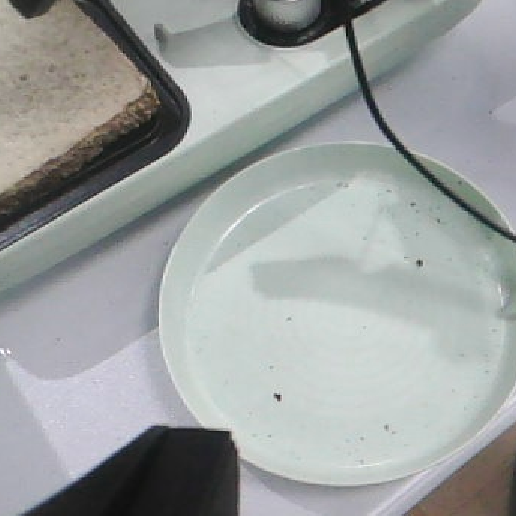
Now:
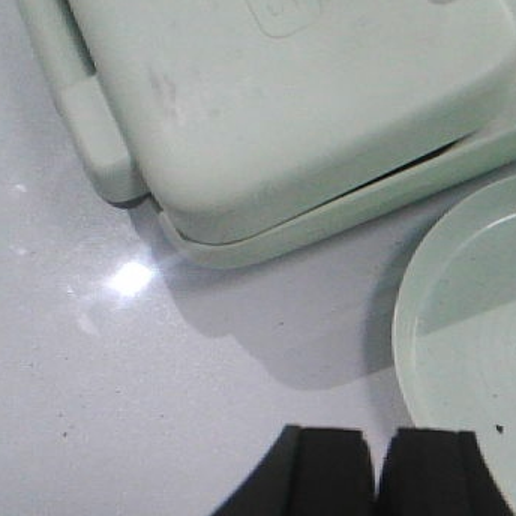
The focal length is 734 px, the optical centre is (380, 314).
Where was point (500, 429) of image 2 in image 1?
[278, 397]
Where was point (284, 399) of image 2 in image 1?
[70, 409]
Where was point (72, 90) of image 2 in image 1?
out of view
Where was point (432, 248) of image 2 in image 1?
[193, 241]
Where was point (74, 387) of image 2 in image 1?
out of view
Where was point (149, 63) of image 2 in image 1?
out of view
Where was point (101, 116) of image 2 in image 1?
out of view
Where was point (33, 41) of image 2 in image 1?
out of view
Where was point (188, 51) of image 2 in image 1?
out of view
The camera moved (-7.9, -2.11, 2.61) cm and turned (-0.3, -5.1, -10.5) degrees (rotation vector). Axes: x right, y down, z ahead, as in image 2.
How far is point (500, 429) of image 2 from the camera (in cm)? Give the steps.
Same point in image 1: (278, 397)
Lens distortion: small
With the camera's turn undone = (278, 397) rotated by (0.3, 5.1, 10.5) degrees = (331, 379)
Parallax in x = 331 - 500 = -169 px
Pixels from centre = 331 - 380 = -49 px
Depth = (focal length * move right - pixels from centre * move ahead) / parallax = (734 * (-7.9) - (-49) * 2.61) / (-169) = (-5798.6 - (-127.89)) / (-169) = -5670.71 / (-169) = 33.6 cm
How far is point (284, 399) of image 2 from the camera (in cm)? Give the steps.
Same point in image 1: (70, 409)
Lens distortion: small
With the camera's turn undone = (70, 409) rotated by (0.3, 5.1, 10.5) degrees = (133, 352)
Parallax in x = 133 - 284 = -151 px
Pixels from centre = 133 - 380 = -247 px
Depth = (focal length * move right - pixels from centre * move ahead) / parallax = (734 * (-7.9) - (-247) * 2.61) / (-151) = (-5798.6 - (-644.67)) / (-151) = -5153.93 / (-151) = 34.1 cm
